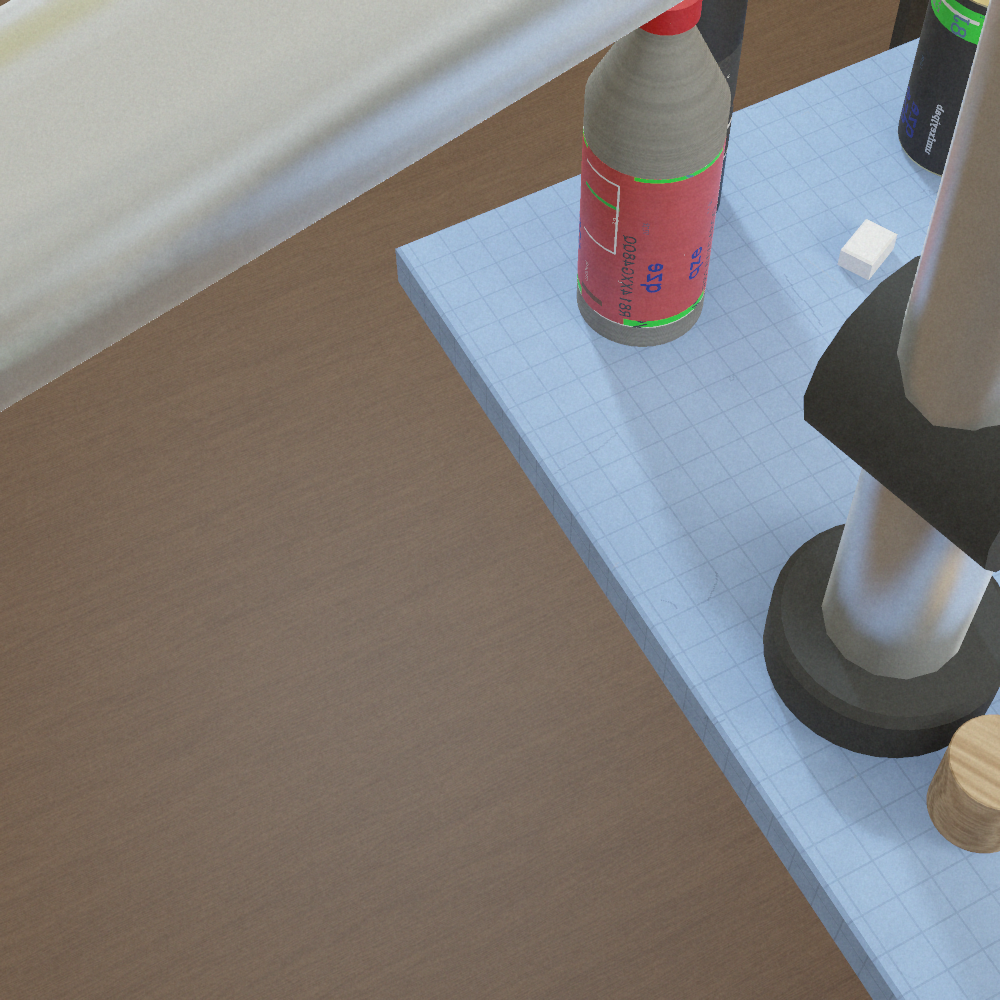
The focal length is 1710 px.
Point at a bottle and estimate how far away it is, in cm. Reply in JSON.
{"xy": [650, 180], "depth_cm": 75.5}
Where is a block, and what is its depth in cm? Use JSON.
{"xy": [867, 249], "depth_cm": 86.9}
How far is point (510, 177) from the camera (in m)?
2.171
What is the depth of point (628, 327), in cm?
84.1
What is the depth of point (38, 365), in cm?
29.8
